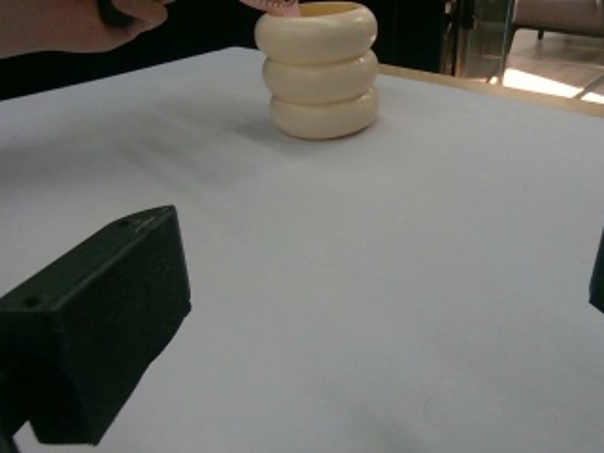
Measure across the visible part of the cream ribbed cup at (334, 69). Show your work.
True size ≈ 9.7 cm
Endpoints: (262, 73), (375, 68)
Size in pixels = √((375 − 262)² + (73 − 68)²) = 113 px
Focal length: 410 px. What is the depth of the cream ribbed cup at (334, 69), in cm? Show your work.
Depth = focal length × true size ÷ size in pixels = 410 × 9.7 ÷ 113 = 35.2 cm
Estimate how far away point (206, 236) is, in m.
0.26
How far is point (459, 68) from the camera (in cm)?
162.8
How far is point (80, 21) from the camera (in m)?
0.31
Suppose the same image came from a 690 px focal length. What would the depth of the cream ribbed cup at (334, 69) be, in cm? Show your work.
Depth = focal length × true size ÷ size in pixels = 690 × 9.7 ÷ 113 = 59.2 cm
